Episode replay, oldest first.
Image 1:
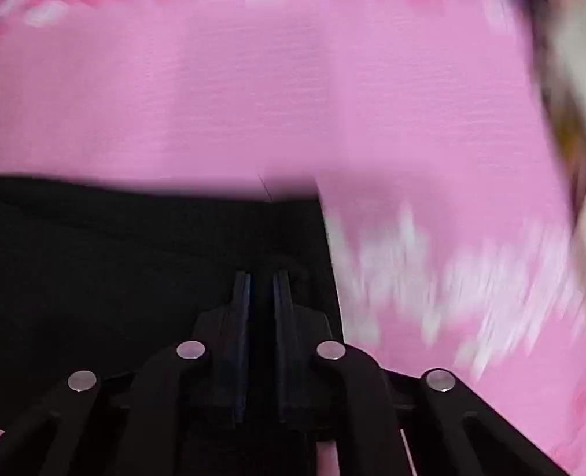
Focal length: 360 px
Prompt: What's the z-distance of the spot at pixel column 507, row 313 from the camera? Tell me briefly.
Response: I'd estimate 0.125 m.

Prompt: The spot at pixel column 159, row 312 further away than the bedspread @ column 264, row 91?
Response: no

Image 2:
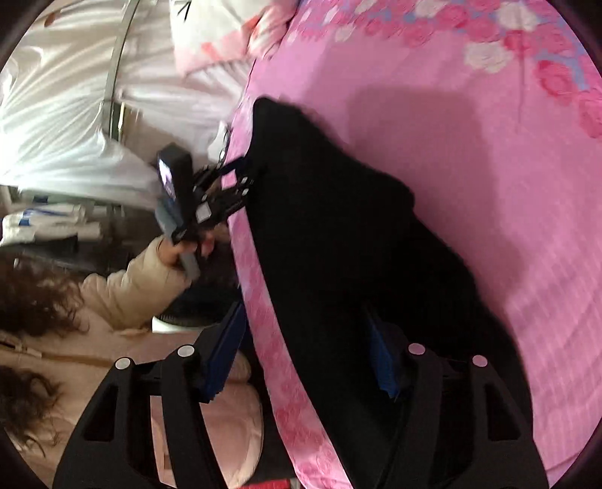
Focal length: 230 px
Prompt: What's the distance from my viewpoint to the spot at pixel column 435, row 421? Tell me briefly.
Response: 0.037 m, roughly.

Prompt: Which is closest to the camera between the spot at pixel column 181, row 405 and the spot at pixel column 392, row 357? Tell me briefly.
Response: Looks like the spot at pixel column 181, row 405.

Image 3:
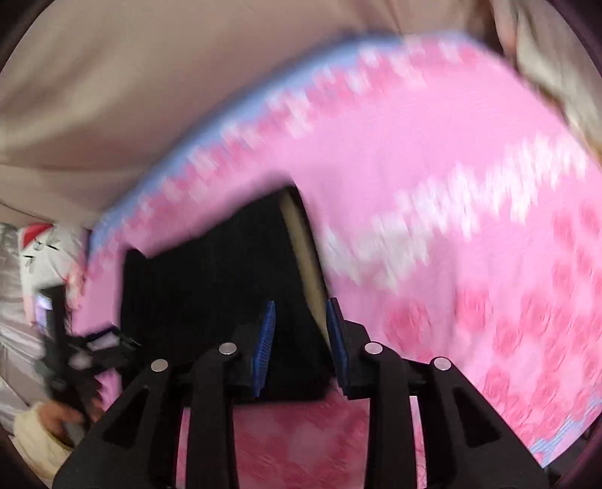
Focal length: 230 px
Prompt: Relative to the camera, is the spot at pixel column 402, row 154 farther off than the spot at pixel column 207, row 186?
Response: no

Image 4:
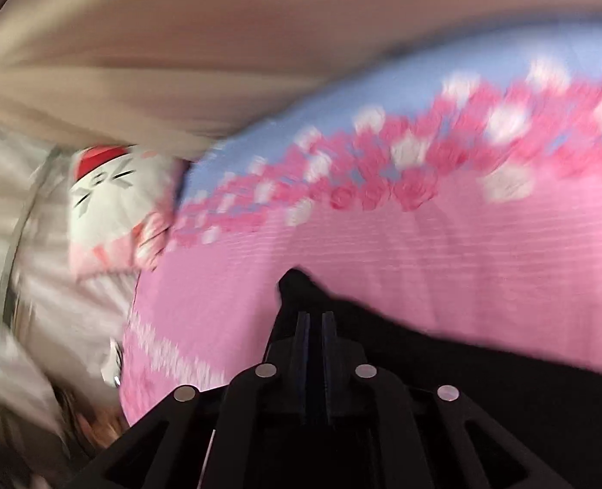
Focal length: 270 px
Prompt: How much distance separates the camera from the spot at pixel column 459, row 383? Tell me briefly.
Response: Estimated at 0.100 m.

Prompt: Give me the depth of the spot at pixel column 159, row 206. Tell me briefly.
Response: About 0.517 m.

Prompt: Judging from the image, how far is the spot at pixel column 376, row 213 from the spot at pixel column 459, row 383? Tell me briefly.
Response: Looks like 0.132 m.

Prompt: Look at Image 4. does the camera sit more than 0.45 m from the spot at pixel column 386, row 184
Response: no

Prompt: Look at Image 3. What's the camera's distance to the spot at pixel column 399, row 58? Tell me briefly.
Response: The depth is 0.256 m.

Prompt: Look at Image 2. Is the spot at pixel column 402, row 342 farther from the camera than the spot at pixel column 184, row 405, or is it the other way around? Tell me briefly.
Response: The spot at pixel column 402, row 342 sits farther back.

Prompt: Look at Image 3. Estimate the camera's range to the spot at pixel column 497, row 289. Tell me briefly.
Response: 0.126 m or so.

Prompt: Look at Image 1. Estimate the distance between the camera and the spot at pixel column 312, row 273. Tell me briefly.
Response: Close to 0.129 m.

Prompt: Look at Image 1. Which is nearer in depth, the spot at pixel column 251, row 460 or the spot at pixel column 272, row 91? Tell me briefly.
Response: The spot at pixel column 251, row 460, I think.

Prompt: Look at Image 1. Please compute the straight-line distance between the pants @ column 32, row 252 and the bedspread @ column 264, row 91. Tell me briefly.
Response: Looks like 0.138 m.

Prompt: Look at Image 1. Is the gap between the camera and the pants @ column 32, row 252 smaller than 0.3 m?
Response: yes

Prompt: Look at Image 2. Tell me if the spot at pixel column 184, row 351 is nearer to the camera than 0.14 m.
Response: yes

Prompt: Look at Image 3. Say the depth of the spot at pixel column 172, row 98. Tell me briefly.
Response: 0.298 m or so.

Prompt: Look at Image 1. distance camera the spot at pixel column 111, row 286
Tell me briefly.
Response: I'd say 0.136 m.

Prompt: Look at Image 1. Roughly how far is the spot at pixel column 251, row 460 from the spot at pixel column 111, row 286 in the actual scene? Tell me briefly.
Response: Somewhere around 0.090 m.

